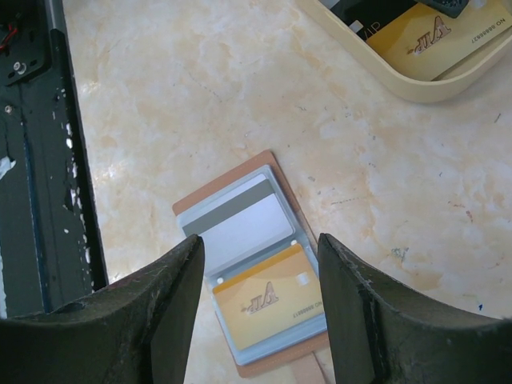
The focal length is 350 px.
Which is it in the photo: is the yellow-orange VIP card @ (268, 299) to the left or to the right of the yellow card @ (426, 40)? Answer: Left
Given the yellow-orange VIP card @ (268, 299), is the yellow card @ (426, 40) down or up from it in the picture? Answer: Up
